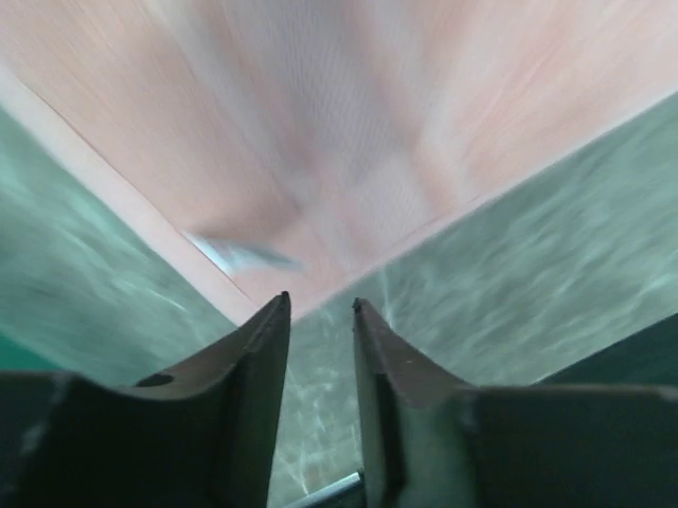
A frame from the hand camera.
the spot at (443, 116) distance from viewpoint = 17.7 cm
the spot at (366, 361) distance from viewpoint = 8.8 cm
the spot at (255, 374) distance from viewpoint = 8.7 cm
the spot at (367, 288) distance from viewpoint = 22.5 cm
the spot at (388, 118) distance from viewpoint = 17.2 cm
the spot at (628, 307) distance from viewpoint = 28.9 cm
